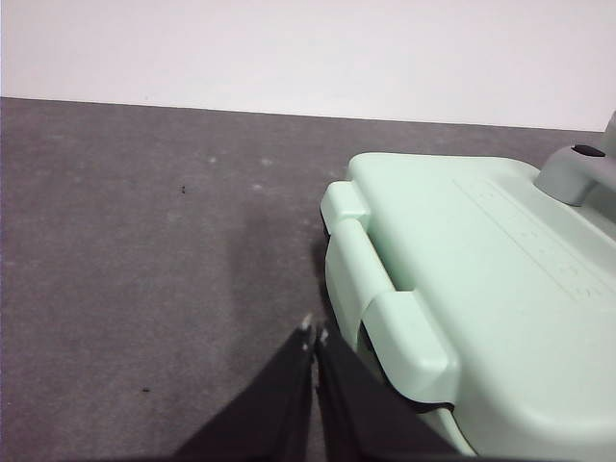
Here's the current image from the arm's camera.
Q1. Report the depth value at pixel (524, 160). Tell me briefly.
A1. 63.9 cm.

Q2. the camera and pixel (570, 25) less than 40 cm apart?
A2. no

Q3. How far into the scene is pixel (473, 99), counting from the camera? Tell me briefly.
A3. Around 75.7 cm.

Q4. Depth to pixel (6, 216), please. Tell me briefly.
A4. It's roughly 36.7 cm from the lens.

